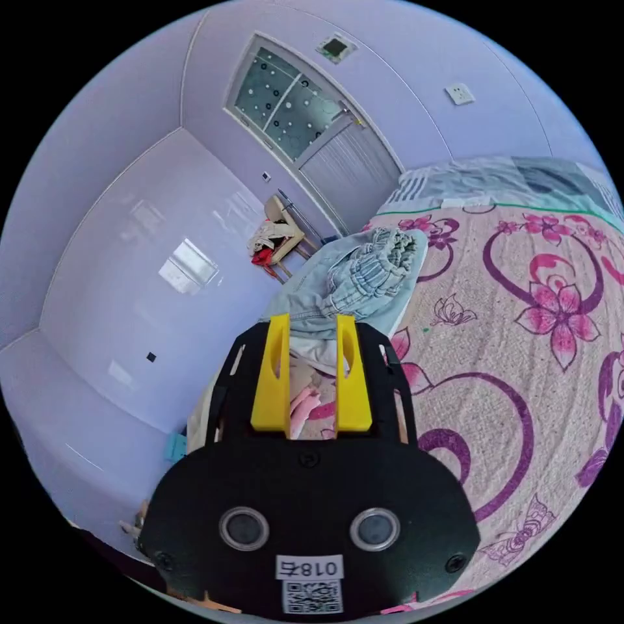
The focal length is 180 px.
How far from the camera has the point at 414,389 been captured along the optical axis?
0.724 ft

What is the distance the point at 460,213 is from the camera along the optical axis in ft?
1.128

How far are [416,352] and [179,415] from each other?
2.753m

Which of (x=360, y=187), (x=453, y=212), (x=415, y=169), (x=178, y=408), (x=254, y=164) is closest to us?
(x=453, y=212)

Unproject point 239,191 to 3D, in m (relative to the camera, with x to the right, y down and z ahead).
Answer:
(-0.910, -1.534, 1.809)

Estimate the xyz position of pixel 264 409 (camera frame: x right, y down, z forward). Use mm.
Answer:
(-19, 35, 64)

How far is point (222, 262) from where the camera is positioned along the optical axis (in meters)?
1.895

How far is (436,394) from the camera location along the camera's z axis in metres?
0.195

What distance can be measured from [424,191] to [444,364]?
67.1 centimetres

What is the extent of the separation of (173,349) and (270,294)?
1355 millimetres

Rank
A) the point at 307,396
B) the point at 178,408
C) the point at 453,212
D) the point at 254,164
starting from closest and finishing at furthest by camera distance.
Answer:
the point at 307,396, the point at 453,212, the point at 254,164, the point at 178,408

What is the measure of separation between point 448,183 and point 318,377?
0.796m

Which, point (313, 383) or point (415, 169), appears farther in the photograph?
point (415, 169)

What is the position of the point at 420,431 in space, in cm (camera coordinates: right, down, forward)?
(13.3, 14.3, 18.1)

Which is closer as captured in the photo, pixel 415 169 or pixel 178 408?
pixel 415 169

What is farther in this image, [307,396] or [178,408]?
[178,408]

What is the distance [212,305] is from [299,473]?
221.8 centimetres

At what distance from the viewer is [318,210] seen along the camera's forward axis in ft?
5.080

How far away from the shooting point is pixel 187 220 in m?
1.593

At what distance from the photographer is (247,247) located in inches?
78.04

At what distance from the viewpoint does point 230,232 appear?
187.5 cm

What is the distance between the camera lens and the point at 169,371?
5.654 feet

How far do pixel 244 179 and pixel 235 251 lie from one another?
0.899 metres
